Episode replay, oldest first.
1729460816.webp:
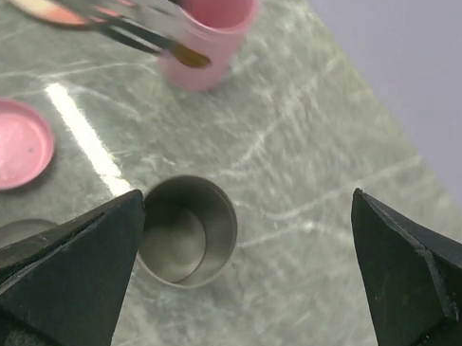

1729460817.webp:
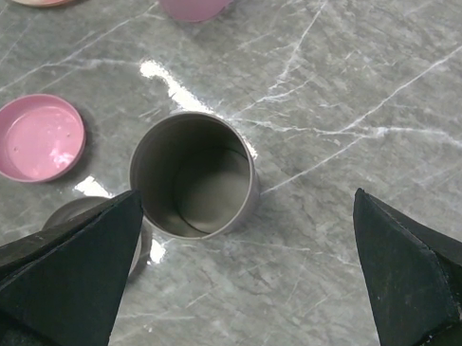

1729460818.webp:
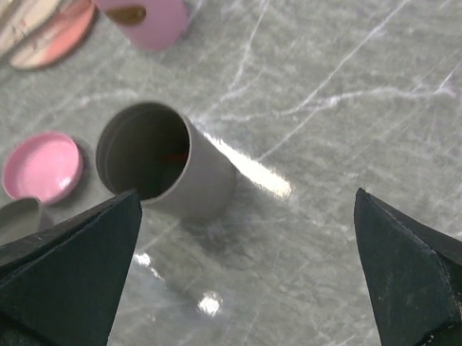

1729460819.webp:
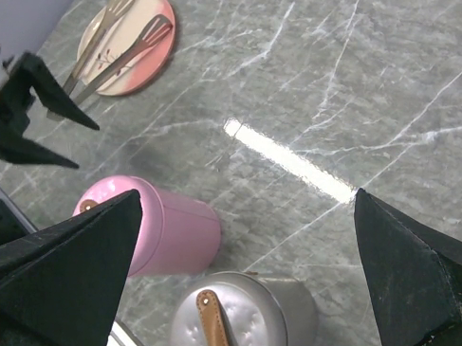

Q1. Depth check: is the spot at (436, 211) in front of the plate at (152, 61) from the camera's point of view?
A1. yes

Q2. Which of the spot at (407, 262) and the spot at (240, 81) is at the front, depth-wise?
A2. Going with the spot at (407, 262).

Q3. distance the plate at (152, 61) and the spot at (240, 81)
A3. roughly 171 mm

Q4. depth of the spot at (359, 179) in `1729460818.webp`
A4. I'd estimate 452 mm.

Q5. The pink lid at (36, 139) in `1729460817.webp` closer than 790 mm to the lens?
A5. yes

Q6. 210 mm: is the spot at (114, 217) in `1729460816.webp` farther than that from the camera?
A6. no

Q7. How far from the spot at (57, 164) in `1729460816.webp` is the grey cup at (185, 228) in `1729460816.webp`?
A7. Approximately 181 mm.

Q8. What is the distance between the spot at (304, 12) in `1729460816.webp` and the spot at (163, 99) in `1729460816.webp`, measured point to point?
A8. Roughly 329 mm in a straight line.

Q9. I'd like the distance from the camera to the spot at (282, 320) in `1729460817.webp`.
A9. Around 434 mm.

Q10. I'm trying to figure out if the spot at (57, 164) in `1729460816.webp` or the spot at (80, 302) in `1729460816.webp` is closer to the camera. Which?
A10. The spot at (80, 302) in `1729460816.webp` is closer to the camera.

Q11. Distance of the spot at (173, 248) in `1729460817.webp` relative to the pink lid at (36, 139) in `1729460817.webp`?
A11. Roughly 222 mm.

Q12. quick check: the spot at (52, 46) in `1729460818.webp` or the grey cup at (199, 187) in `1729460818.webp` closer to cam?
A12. The grey cup at (199, 187) in `1729460818.webp` sits closer.

